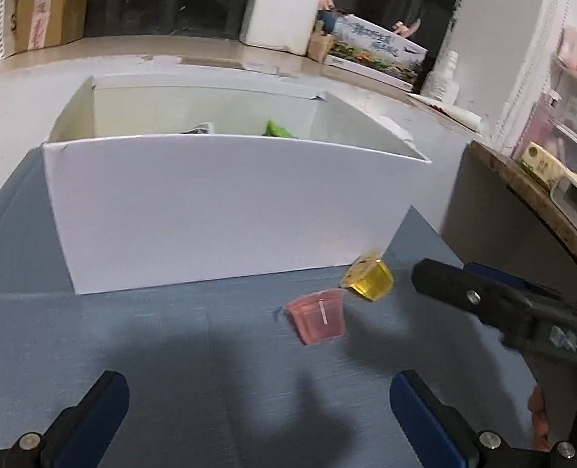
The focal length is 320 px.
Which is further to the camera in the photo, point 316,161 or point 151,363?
point 316,161

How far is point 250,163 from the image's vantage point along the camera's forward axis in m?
0.19

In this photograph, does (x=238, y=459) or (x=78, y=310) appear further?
(x=78, y=310)

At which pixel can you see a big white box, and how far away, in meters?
(217, 213), 0.201 meters

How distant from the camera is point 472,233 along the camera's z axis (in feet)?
2.84

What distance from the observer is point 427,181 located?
667 millimetres

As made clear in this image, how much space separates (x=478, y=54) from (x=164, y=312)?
35.66 inches

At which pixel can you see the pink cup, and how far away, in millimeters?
(318, 319), 209 millimeters

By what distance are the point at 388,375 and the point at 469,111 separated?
757 millimetres

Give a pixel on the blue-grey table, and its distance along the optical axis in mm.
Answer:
[175,439], 139 mm

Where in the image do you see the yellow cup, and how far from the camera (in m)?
(370,279), 0.260 m

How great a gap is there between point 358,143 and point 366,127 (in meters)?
0.02

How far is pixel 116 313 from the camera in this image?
7.57 inches

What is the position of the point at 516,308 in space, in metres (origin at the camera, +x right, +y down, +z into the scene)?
(0.095, 0.026, 0.103)

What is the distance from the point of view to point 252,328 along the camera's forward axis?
0.22 m

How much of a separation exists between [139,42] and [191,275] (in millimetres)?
566

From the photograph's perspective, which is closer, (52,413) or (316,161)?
(52,413)

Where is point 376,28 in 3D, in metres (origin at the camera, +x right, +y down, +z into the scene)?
(0.239, -0.551, 0.686)

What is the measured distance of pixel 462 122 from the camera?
26.19 inches

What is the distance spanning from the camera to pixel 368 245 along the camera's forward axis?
0.29 meters

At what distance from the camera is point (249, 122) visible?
14.83 inches
